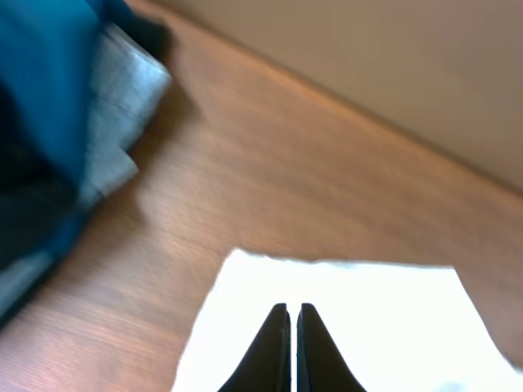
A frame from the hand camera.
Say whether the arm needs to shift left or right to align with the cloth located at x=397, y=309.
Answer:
The answer is right.
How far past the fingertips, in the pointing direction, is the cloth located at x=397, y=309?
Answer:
Around 6.7 in forward.
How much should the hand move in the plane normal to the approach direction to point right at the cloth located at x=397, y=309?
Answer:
The gripper should go 3.5 in right and 6.3 in down.
